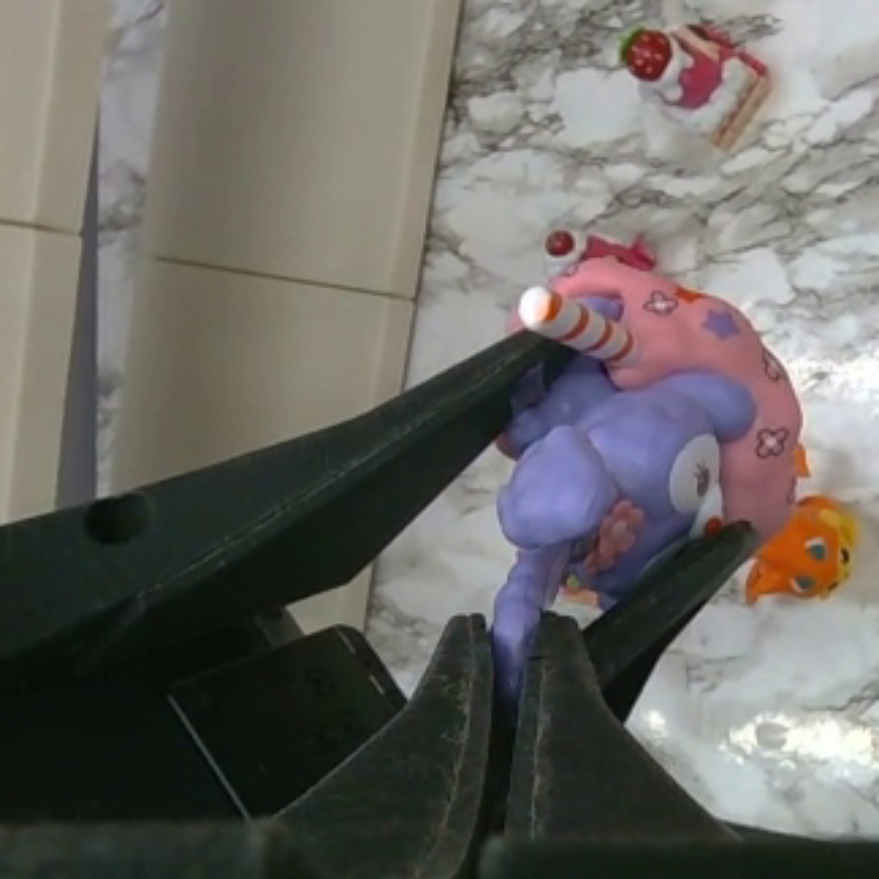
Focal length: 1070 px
- width (the pink figurine at (709, 85)): 43 millimeters
